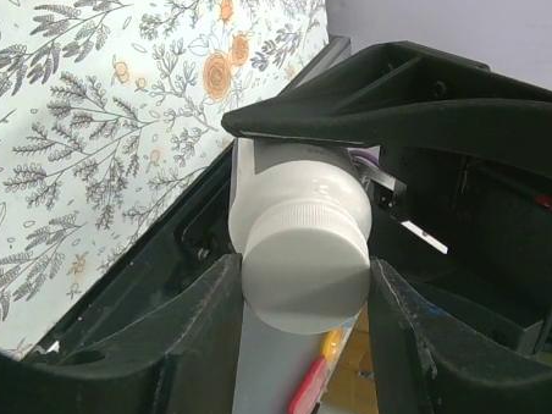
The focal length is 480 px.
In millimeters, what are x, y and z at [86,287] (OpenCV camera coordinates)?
(-127, 54, 329)

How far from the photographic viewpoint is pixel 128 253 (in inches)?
14.26

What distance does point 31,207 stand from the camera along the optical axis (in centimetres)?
28.3

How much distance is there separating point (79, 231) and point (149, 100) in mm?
103

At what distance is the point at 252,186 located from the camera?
0.16 m

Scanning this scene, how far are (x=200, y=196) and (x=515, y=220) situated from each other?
0.966ft

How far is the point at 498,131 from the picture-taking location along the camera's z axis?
0.14 metres

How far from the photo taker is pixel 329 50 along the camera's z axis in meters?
0.61

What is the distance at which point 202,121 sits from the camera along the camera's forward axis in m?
0.41

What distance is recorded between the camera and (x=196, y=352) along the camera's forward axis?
88 millimetres

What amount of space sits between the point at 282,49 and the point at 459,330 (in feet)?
1.49

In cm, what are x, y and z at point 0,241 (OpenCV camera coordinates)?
(-15.0, 1.9, 27.0)

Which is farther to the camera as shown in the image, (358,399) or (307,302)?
(358,399)

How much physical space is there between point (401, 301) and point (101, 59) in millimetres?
264

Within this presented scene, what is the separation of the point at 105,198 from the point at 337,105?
0.689ft

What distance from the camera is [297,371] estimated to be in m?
0.72

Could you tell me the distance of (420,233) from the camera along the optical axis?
216 millimetres

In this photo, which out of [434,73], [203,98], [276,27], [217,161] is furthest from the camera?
[276,27]

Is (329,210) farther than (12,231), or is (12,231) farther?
(12,231)

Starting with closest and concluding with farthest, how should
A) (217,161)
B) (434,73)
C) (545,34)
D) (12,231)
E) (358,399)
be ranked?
(434,73) → (12,231) → (217,161) → (545,34) → (358,399)

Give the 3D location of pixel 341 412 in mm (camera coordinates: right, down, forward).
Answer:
(310, 972, 2239)

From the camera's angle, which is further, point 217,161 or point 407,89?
point 217,161
